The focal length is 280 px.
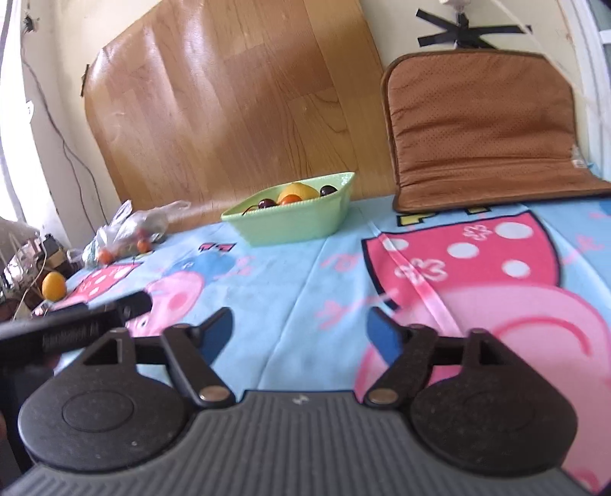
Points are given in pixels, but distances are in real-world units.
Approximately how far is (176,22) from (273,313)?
603mm

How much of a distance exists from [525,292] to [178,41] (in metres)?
0.678

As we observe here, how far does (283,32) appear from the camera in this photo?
0.382 metres

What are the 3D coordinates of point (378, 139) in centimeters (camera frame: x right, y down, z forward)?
(13.7, -18.2, 45.2)

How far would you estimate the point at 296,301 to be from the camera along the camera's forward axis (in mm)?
237

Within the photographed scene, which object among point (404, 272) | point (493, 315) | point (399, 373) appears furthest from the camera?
point (404, 272)

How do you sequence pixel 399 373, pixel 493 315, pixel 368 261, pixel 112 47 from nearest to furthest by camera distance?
pixel 399 373 → pixel 493 315 → pixel 368 261 → pixel 112 47

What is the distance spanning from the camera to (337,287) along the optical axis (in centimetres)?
23.8

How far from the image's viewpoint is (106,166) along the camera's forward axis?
0.673 m

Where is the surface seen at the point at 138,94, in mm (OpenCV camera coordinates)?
(-379, -357, 527)

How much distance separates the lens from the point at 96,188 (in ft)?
2.397

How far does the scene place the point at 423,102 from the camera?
380 mm

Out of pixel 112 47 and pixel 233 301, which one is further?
pixel 112 47

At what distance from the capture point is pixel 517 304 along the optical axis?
14.7 cm

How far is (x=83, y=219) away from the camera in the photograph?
722 millimetres

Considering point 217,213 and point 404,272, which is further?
point 217,213

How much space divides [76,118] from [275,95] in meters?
0.678

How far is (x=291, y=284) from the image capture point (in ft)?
0.872

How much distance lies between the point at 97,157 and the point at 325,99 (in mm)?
683

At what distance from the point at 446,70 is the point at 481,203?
23.3 centimetres

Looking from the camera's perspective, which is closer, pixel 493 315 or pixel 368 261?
pixel 493 315

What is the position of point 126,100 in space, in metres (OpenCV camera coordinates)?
(-0.423, -0.355, 0.542)

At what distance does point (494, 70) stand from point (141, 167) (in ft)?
2.590
